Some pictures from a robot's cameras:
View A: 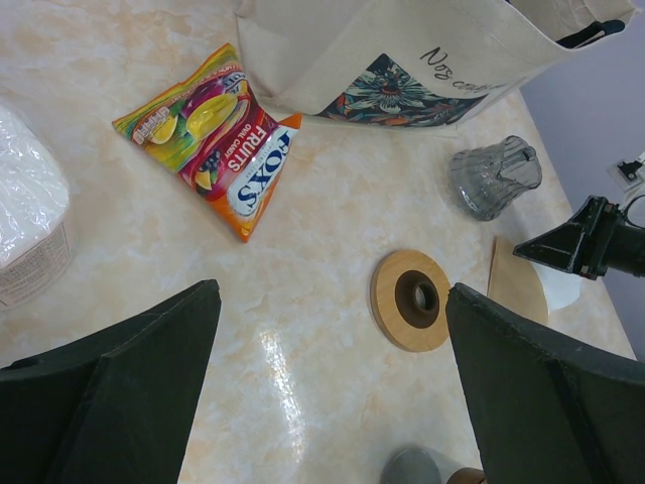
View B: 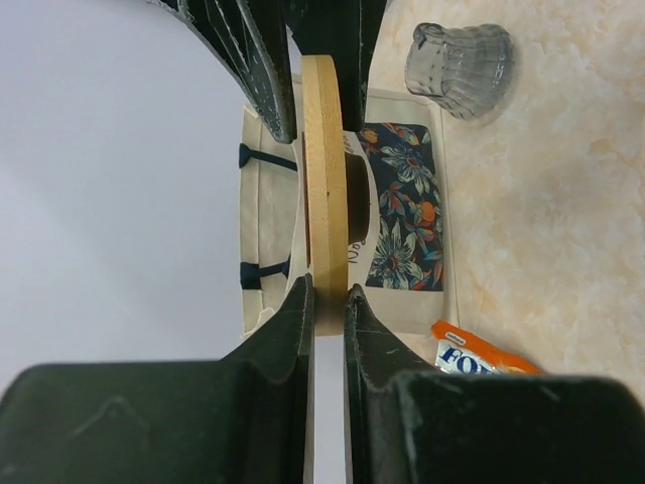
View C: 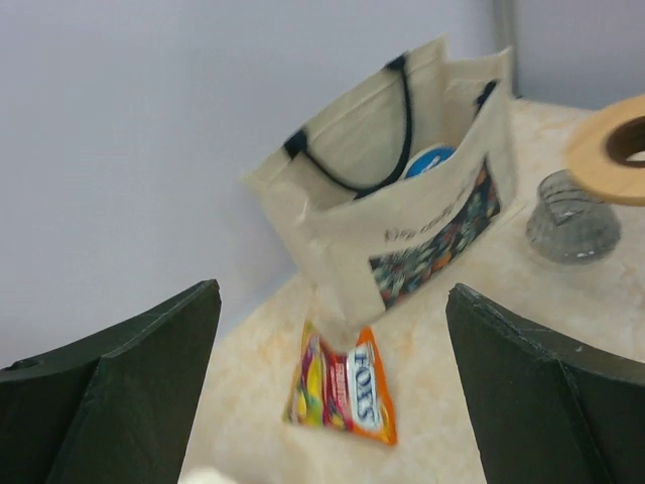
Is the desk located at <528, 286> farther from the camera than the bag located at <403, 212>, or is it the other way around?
The desk.
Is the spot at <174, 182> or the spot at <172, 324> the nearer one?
The spot at <172, 324>.
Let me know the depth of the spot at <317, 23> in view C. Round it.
About 55 cm.
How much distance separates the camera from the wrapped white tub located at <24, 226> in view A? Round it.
About 21 cm.
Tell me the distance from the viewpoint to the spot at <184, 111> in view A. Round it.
About 35 cm.
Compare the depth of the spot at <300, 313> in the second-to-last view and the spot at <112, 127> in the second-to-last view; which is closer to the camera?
The spot at <300, 313> in the second-to-last view.
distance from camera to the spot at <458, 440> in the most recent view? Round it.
About 43 cm.
